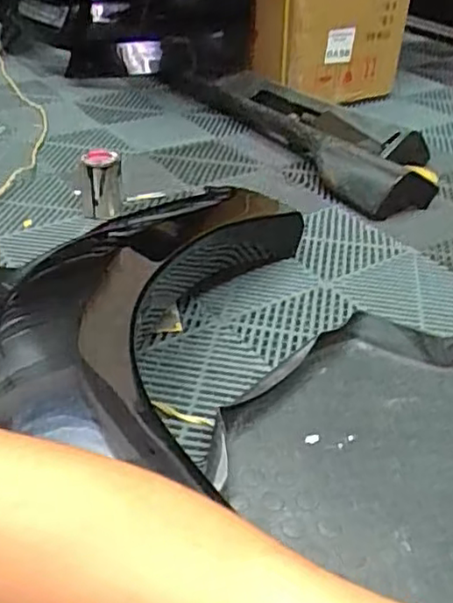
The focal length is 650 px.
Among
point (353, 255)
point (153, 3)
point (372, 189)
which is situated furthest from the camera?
point (153, 3)

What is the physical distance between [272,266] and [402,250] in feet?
0.77

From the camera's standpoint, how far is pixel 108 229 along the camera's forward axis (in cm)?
85.9

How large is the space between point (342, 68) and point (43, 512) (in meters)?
1.65

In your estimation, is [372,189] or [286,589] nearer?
[286,589]

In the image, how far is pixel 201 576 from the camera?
0.23m

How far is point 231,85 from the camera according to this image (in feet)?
5.67

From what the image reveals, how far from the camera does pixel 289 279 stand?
3.357ft

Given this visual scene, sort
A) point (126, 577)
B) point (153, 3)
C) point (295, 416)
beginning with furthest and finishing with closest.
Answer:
1. point (153, 3)
2. point (295, 416)
3. point (126, 577)

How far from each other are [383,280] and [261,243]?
0.664ft

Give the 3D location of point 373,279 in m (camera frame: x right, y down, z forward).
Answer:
(0.233, -0.035, 1.052)

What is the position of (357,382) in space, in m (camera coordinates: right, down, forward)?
(0.164, 0.101, 0.824)

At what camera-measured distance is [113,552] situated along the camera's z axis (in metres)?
0.23

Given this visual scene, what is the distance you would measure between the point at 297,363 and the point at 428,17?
1883mm

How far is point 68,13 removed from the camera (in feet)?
6.40

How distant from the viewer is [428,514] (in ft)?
2.19

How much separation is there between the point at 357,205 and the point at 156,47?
38.82 inches

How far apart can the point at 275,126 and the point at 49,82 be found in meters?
0.77

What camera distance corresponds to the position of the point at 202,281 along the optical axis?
0.96m

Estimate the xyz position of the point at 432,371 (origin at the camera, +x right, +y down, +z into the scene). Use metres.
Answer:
(0.263, 0.090, 0.850)

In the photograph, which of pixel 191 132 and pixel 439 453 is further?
pixel 191 132

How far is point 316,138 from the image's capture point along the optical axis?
1.42 metres

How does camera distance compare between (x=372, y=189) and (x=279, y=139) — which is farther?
(x=279, y=139)
